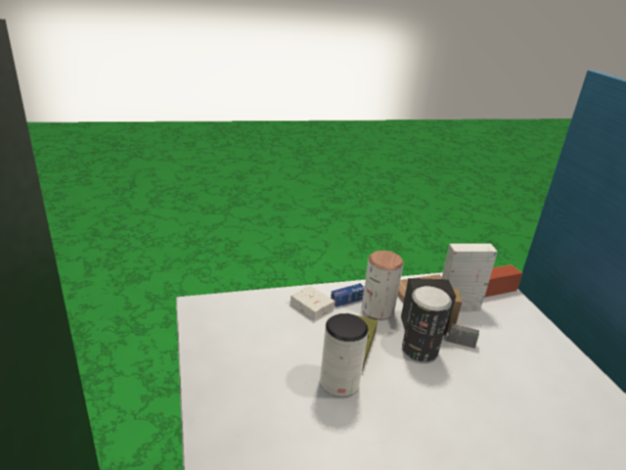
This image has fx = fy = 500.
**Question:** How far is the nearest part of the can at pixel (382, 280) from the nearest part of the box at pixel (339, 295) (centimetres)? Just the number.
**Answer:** 0.9

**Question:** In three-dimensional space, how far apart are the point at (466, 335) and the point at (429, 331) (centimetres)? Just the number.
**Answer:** 11.3

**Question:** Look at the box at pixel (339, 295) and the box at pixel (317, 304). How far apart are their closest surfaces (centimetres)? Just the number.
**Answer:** 1.0

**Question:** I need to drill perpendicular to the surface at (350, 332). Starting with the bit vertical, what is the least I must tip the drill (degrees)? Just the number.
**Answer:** 1

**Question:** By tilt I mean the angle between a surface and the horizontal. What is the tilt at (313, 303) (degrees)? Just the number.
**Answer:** 1

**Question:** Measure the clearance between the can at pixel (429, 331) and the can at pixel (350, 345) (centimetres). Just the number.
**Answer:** 10.8

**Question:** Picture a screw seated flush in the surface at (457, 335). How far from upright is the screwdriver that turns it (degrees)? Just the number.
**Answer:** 89

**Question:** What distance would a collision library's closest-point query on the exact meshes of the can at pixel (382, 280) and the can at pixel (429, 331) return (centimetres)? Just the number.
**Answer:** 6.4

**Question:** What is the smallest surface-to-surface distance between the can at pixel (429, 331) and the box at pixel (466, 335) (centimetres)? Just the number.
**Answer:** 3.2

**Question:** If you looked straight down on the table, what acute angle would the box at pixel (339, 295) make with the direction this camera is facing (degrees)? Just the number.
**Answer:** 59

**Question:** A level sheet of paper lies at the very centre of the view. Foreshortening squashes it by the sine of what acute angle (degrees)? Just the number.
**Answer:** 29

